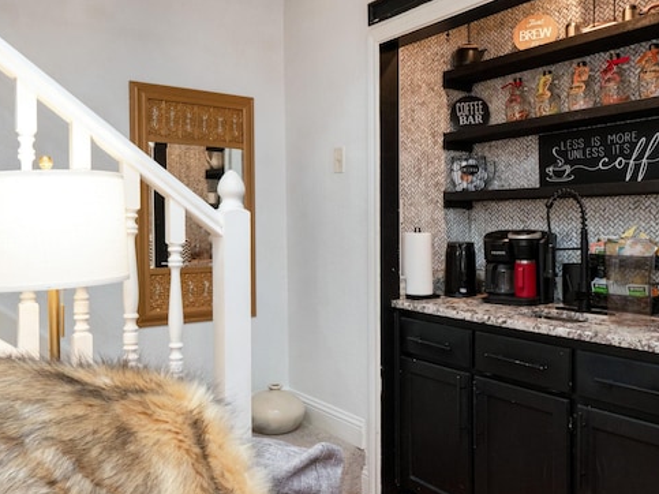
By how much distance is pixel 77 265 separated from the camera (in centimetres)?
135

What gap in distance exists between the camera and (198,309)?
325 centimetres

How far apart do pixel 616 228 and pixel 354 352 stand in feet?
4.38

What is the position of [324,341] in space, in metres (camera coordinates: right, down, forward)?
(-0.03, 0.51, 3.21)

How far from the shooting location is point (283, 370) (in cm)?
353

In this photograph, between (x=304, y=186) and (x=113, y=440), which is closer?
(x=113, y=440)

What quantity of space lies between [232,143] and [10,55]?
1.79 metres

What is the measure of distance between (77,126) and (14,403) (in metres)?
1.12

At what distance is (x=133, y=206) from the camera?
68.0 inches

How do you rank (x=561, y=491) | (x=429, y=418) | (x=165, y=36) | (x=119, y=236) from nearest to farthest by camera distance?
1. (x=119, y=236)
2. (x=561, y=491)
3. (x=429, y=418)
4. (x=165, y=36)

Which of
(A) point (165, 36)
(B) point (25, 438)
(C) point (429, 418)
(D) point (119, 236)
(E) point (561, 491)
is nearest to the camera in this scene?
(B) point (25, 438)

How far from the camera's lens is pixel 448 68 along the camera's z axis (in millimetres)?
3055

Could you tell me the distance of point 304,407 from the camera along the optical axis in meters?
3.27

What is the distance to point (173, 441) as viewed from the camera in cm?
69

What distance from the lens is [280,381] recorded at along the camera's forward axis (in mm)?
3520

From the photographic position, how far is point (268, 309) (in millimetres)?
3472

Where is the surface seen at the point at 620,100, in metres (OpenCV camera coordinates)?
(1.20, -0.61, 2.45)

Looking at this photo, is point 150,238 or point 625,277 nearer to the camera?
point 625,277

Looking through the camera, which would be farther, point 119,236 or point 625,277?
point 625,277

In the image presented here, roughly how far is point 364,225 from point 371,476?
119cm

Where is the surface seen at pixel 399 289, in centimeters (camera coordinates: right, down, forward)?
(33, 20, 285)

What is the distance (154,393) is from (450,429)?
6.54 ft

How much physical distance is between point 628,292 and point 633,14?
3.74 feet
